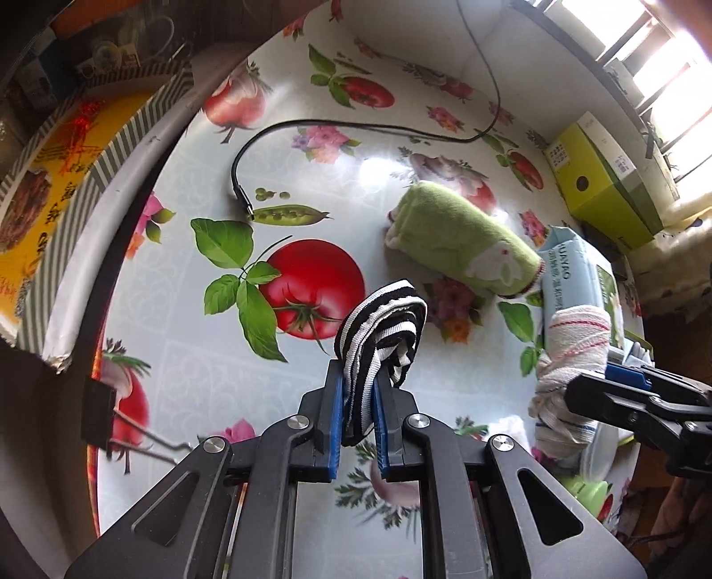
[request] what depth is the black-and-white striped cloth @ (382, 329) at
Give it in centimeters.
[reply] 11 cm, roughly.
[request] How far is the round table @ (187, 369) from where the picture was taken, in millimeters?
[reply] The camera is 138 mm from the round table @ (187, 369).
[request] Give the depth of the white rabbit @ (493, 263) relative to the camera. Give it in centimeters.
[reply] I'd estimate 17 cm.
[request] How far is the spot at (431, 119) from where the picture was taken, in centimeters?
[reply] The camera is 27 cm from the spot at (431, 119).
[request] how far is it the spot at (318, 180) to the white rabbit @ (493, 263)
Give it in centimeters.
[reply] They're about 14 cm apart.
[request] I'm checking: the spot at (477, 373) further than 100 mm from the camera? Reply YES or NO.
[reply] YES
